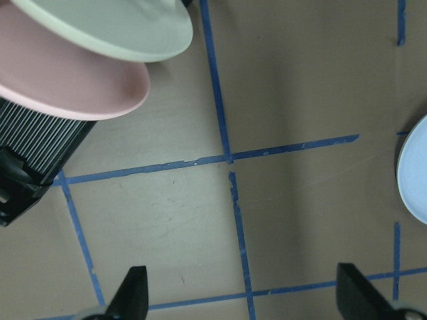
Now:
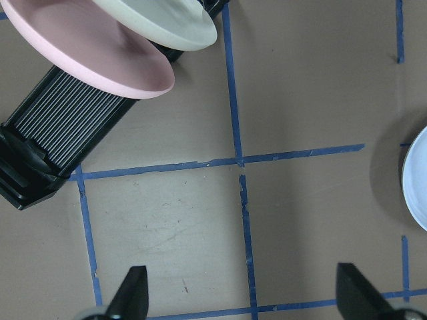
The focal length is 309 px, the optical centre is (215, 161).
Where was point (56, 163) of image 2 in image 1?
[36, 169]
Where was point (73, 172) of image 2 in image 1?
[56, 177]
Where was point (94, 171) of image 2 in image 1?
[77, 175]
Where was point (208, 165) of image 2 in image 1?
[195, 163]
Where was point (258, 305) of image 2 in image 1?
[253, 290]
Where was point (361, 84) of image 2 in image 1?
[358, 69]
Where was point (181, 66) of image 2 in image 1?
hidden
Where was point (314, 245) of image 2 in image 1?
[306, 235]
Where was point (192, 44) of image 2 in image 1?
[160, 57]
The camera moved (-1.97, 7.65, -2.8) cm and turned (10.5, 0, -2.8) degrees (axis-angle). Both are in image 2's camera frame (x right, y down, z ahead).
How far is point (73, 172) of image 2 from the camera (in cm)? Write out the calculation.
In image 1: (56, 177)
Lens distortion: small
Corrected for the turn = (56, 177) rotated by (-10.5, 0, 2.8) degrees = (50, 227)
Parallax in y = 227 - 172 = 55 px
Pixels from centre = 227 - 161 = 66 px
Depth = (focal length × move down - pixels from centre × move ahead) / parallax = (309 × 7.65 - 66 × (-2.8)) / 55 = (2363.85 - (-184.8)) / 55 = 2548.65 / 55 = 46.3 cm
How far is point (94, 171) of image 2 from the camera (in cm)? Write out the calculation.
In image 1: (77, 175)
Lens distortion: small
Corrected for the turn = (77, 175) rotated by (-10.5, 0, 2.8) degrees = (72, 226)
Parallax in y = 226 - 171 = 55 px
Pixels from centre = 226 - 161 = 65 px
Depth = (focal length × move down - pixels from centre × move ahead) / parallax = (309 × 7.65 - 65 × (-2.8)) / 55 = (2363.85 - (-182)) / 55 = 2545.85 / 55 = 46.3 cm
